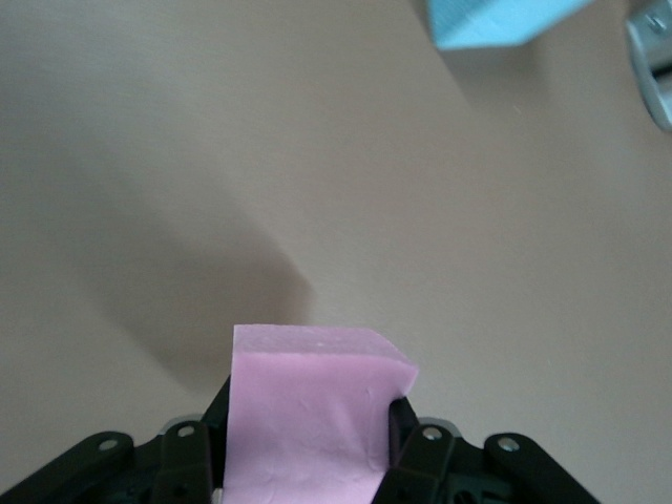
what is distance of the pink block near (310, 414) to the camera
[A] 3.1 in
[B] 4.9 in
B
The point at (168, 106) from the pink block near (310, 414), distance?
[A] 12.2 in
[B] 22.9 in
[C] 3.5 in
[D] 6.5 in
D
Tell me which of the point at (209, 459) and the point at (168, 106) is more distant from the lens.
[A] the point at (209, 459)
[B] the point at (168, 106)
B
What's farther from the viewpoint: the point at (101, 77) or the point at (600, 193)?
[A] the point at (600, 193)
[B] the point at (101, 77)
A
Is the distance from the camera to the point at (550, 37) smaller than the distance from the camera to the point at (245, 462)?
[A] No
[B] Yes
A
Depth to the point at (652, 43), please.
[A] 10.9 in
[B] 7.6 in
A
